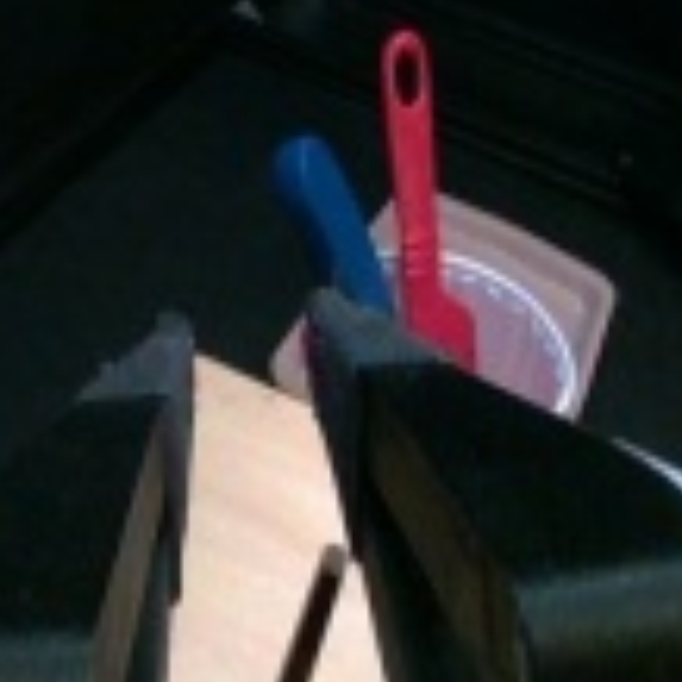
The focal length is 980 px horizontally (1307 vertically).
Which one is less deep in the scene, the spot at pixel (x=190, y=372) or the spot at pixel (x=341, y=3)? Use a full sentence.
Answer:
Looking at the spot at pixel (x=190, y=372) and the spot at pixel (x=341, y=3), the camera sits closer to the spot at pixel (x=190, y=372).
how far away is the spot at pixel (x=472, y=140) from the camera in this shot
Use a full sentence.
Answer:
The range from the camera to the spot at pixel (x=472, y=140) is 30.2 inches.
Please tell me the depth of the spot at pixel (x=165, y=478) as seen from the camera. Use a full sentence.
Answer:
The spot at pixel (x=165, y=478) appears at a camera distance of 4.8 inches.
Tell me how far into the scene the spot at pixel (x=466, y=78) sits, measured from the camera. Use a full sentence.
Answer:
The spot at pixel (x=466, y=78) sits 33.5 inches from the camera.
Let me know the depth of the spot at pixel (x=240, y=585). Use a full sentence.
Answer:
From the viewpoint of this photo, the spot at pixel (x=240, y=585) is 11.1 inches away.
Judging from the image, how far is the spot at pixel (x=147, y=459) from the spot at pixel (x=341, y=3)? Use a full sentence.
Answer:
The spot at pixel (x=147, y=459) and the spot at pixel (x=341, y=3) sit about 33.0 inches from each other.
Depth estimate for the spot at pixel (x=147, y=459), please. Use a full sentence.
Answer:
From the lens, the spot at pixel (x=147, y=459) is about 4.0 inches away.
